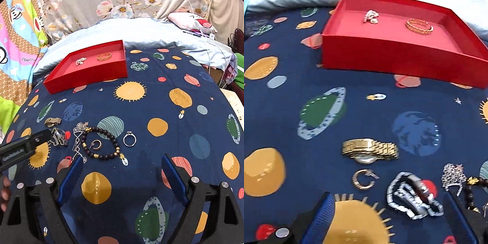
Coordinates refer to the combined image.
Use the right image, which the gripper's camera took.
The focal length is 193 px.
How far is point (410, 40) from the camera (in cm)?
30.4
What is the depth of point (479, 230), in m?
0.074
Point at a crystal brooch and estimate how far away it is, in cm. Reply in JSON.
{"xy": [453, 177], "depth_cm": 17.5}
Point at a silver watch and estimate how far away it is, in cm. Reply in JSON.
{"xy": [414, 198], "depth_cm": 14.8}
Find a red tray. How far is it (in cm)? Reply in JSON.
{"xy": [406, 64], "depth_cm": 22.6}
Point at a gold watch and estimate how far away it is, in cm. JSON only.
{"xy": [370, 151], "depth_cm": 16.2}
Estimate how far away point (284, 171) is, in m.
0.146
